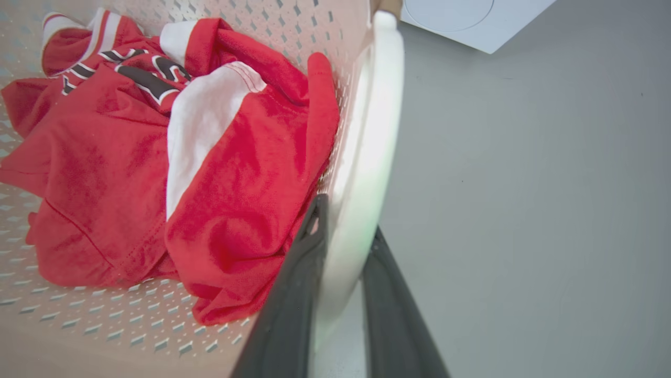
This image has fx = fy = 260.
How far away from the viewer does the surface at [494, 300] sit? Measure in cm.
Looks like 28.1 cm.
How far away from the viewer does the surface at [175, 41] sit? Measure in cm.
Looks like 21.6 cm.
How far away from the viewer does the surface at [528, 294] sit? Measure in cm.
Looks like 28.6 cm.
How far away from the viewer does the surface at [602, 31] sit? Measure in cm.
Looks like 52.2 cm.
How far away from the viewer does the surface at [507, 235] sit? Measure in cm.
Looks like 29.2 cm.
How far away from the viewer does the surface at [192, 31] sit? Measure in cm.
Looks like 21.6 cm.
